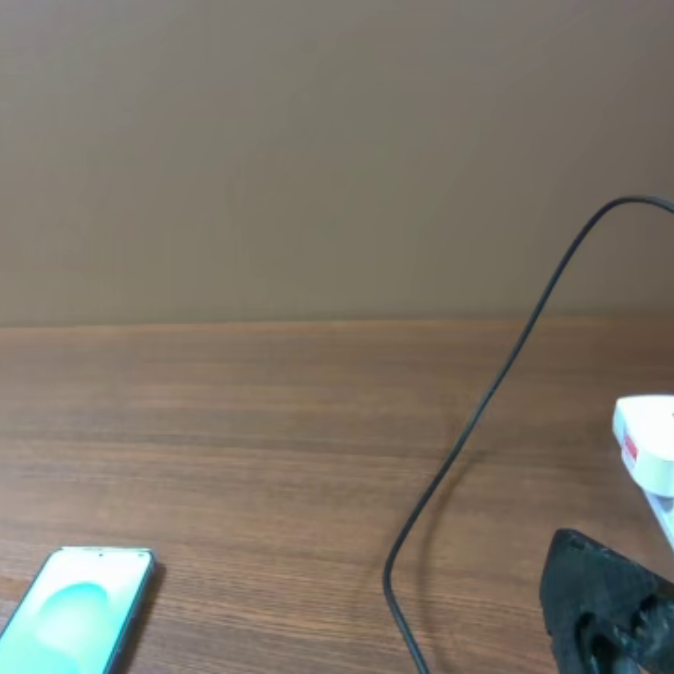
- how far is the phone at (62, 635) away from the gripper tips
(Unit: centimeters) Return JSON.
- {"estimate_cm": 26.0}
